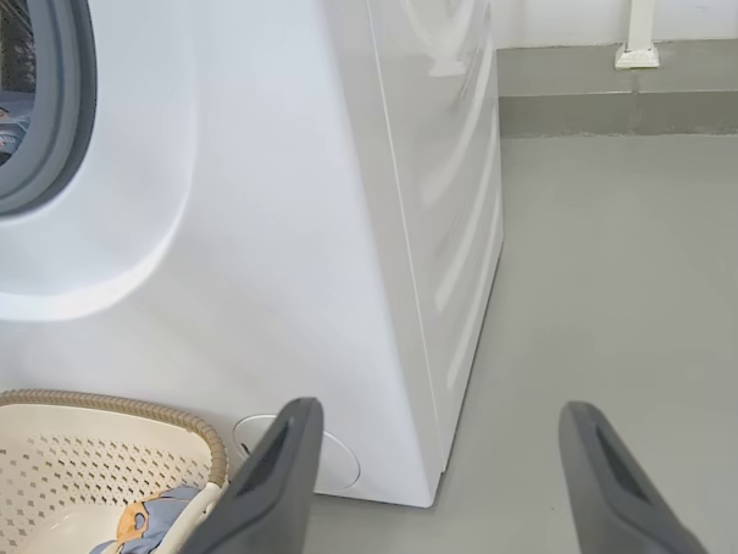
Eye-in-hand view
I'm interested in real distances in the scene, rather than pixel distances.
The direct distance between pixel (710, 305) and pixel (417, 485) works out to 38 cm.
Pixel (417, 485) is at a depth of 44 cm.
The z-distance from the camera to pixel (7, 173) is 38 cm.
